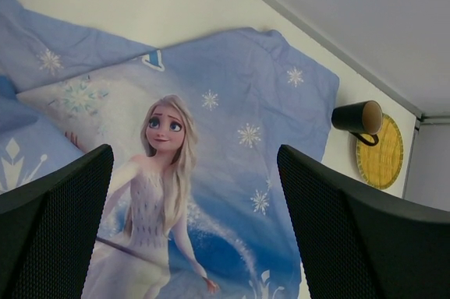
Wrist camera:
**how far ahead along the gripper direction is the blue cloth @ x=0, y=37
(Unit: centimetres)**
22.9

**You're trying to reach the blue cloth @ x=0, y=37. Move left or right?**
left

